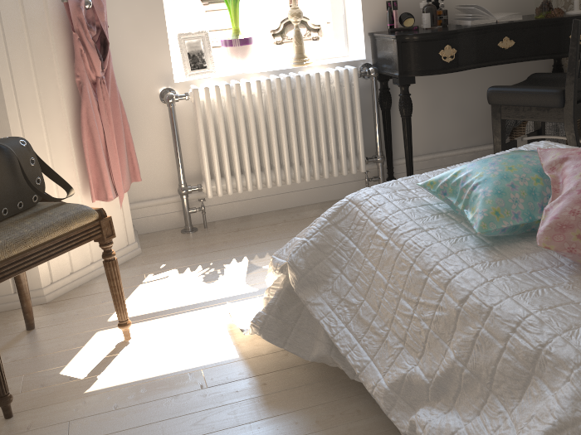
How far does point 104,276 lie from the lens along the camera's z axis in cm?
306

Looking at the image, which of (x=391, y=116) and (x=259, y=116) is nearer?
(x=259, y=116)

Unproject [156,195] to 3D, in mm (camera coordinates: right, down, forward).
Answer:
(-636, -109, 3526)

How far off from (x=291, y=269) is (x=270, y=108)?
5.01ft

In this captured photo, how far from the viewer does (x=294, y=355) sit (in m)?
2.24

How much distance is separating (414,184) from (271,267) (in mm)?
523

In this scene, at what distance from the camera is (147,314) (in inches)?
104

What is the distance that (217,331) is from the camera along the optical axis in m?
2.45

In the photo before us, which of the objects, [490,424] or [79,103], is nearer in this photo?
[490,424]

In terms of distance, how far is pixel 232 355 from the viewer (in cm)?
228

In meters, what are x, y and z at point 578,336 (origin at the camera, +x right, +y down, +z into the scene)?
(0.44, 0.18, 1.12)

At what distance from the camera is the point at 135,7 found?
10.7 feet

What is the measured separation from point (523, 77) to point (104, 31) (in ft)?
7.21

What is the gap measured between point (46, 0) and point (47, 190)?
717 millimetres

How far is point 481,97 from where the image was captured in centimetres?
382

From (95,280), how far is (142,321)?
1.73 ft

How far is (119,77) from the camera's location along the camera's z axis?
3.33 meters

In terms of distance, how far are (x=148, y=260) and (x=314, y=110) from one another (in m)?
1.06

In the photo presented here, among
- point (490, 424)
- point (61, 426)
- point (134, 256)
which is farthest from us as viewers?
point (134, 256)

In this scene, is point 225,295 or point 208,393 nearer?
point 208,393

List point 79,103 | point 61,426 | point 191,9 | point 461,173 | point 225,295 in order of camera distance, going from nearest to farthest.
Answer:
point 461,173, point 61,426, point 225,295, point 79,103, point 191,9

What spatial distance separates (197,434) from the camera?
1.90 m

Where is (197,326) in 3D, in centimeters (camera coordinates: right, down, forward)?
(-31, 36, 251)
